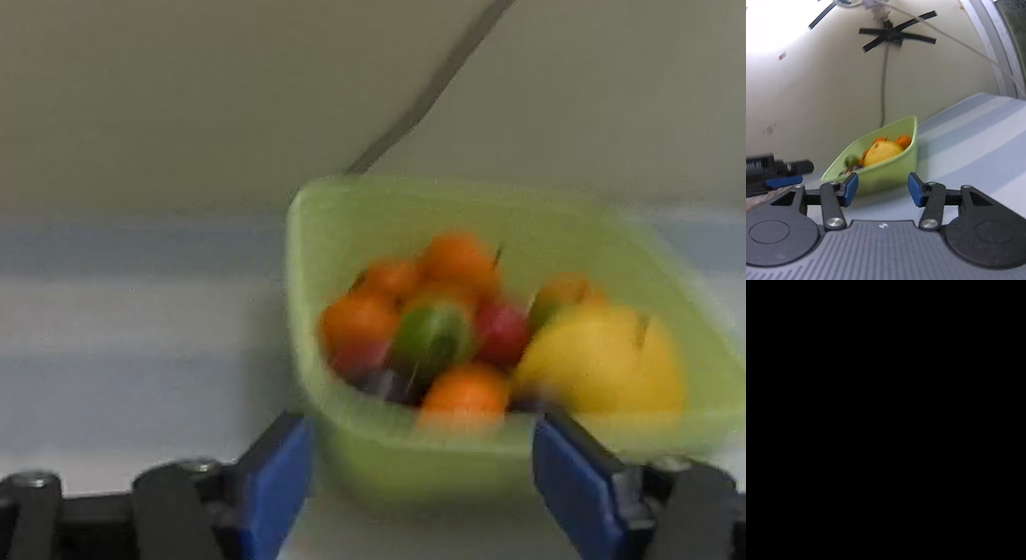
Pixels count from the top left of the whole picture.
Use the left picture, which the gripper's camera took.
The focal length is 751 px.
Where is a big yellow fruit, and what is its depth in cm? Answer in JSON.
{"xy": [604, 364], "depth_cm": 24.8}
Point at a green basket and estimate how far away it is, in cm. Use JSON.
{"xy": [719, 340], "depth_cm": 29.0}
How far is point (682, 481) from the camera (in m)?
0.09
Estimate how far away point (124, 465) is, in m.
0.24
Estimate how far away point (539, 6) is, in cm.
42.7
